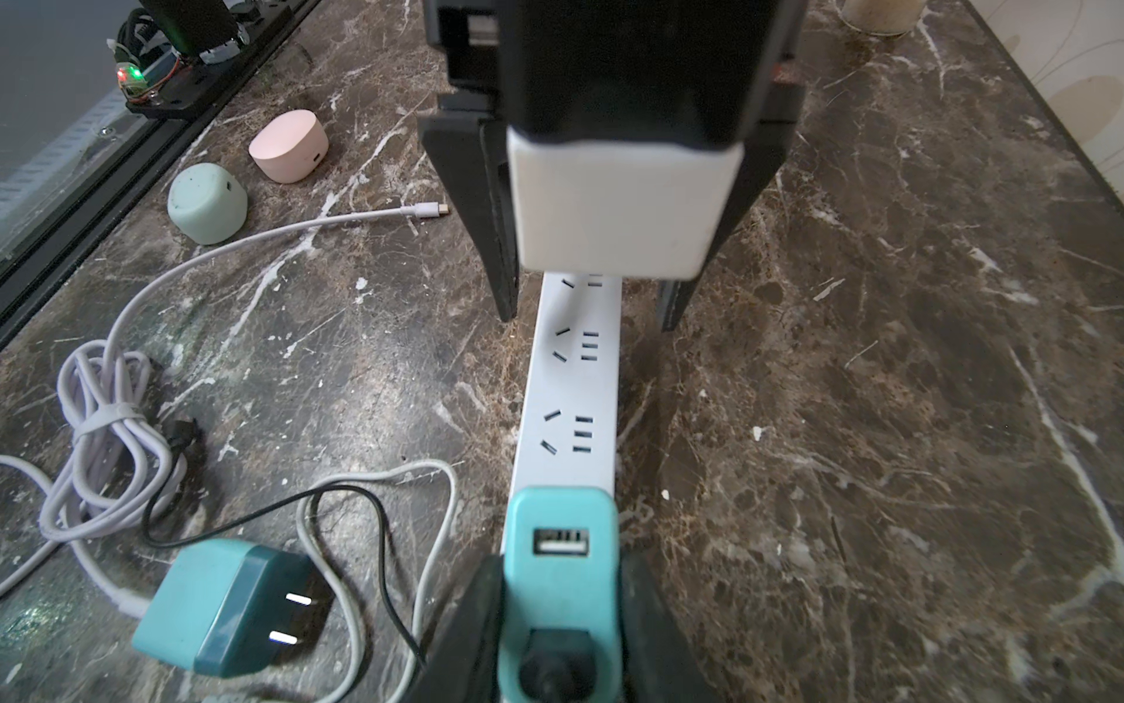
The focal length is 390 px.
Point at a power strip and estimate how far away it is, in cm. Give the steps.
Pixel: (568, 428)
Opposite edges: (527, 383), (617, 387)
Apparent size = √((617 − 527)² + (387 − 383)²) = 90 px
True size ≈ 4.2 cm
Distance = focal length × true size ÷ apparent size = 390 × 4.2 ÷ 90 = 18.2 cm
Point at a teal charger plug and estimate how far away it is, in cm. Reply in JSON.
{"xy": [228, 601], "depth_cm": 15.3}
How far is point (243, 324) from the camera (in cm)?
25.0
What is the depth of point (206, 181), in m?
0.277
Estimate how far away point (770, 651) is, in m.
0.158
